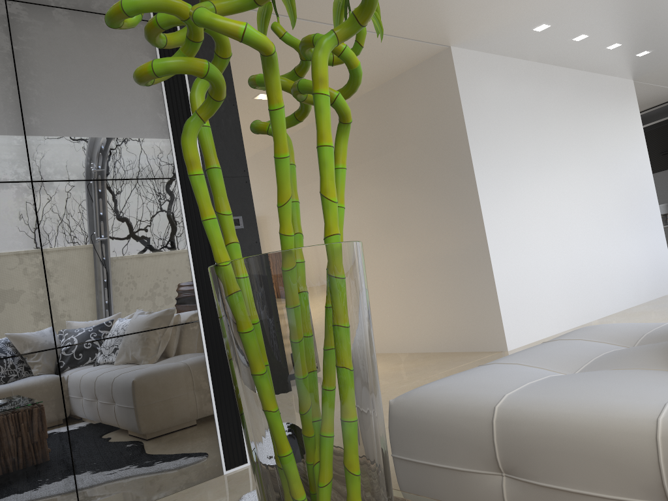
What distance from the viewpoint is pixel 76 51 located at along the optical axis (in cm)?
289

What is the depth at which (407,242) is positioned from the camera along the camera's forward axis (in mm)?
6153

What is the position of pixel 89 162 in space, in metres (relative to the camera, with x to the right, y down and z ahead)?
(-1.20, -0.43, 2.85)

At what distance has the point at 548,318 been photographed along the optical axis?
18.9 feet

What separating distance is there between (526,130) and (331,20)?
8.58 ft

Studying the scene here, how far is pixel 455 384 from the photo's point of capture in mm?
1952

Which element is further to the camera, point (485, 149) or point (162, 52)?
point (485, 149)

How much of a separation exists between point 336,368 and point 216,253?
7.8 inches

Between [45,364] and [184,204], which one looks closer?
[45,364]

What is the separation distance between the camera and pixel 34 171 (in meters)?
2.69

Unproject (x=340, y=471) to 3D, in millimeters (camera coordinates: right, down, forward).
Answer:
(8, 251, 659)

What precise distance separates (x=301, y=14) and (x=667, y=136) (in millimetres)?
7916

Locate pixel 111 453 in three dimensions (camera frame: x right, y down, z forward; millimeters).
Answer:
(-1043, 948, 2708)

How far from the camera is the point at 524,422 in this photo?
1601mm

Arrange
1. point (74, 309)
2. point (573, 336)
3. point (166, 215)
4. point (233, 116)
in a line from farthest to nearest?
point (233, 116)
point (166, 215)
point (74, 309)
point (573, 336)

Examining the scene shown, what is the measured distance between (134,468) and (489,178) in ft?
13.4

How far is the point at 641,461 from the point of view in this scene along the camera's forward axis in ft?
4.43

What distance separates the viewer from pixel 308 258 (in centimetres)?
66

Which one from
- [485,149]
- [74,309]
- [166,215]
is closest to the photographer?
[74,309]

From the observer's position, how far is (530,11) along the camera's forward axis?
196 inches

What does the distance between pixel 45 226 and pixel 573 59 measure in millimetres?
5895

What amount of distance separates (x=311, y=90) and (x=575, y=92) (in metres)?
6.87
